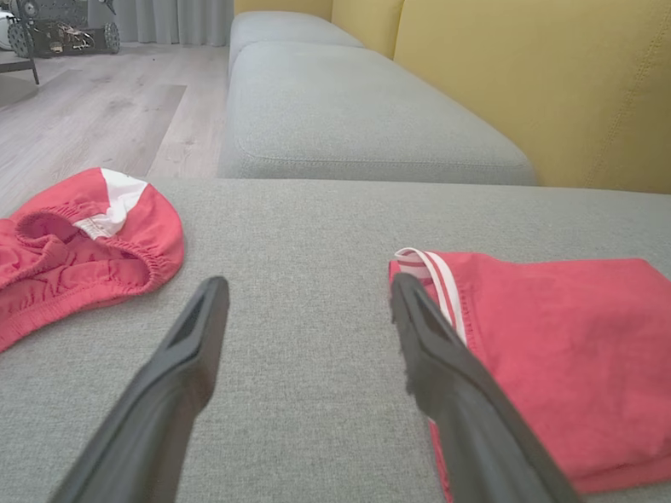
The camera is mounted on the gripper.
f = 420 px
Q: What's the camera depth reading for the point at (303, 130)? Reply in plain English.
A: About 28.1 inches.
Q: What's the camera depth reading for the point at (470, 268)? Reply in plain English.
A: About 11.5 inches.
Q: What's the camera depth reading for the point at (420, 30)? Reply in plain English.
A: About 53.9 inches.
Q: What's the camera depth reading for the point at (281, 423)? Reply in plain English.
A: About 9.1 inches.
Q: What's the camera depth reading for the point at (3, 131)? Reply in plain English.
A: About 57.9 inches.
